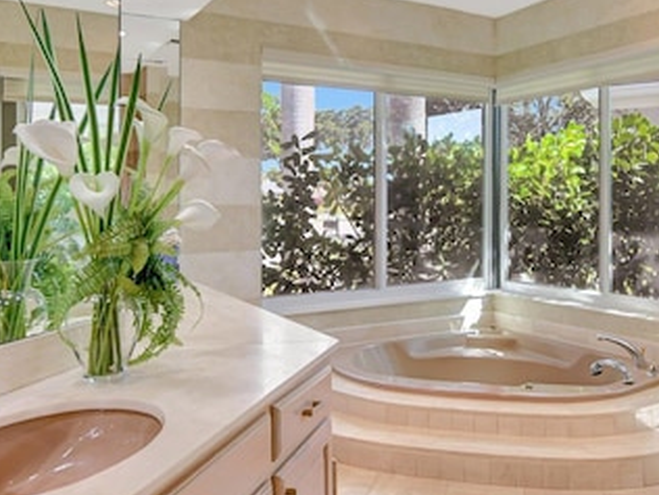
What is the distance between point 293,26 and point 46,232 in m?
2.52

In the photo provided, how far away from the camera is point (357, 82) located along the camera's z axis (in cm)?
397

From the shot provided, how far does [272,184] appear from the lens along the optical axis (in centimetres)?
382

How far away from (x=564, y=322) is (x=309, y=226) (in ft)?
5.82

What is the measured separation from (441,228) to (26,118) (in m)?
3.28

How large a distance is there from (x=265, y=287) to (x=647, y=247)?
2335 millimetres

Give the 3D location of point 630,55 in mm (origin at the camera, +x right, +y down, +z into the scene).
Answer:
(1814, -1155, 3478)

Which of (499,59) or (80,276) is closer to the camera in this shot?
(80,276)

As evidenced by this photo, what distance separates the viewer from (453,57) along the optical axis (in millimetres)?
4259

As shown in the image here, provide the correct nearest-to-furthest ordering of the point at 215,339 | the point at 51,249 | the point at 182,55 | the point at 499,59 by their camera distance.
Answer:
the point at 51,249 → the point at 215,339 → the point at 182,55 → the point at 499,59

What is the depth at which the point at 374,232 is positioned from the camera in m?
4.19

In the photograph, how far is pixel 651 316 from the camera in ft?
11.7

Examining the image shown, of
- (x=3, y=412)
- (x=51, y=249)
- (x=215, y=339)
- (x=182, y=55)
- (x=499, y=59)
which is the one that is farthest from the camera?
(x=499, y=59)

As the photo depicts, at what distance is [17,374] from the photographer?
60.3 inches

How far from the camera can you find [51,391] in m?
1.50

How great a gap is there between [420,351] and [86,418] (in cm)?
286

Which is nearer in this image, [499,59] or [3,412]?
[3,412]

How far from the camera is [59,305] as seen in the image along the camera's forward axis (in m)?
1.53

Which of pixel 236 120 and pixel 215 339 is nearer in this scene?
pixel 215 339

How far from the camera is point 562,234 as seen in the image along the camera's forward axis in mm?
4137

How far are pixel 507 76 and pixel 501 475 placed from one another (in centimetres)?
280

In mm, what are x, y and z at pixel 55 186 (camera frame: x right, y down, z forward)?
(-692, -160, 1621)

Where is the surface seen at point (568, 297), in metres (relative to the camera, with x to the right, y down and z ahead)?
(1.63, 0.33, 4.08)
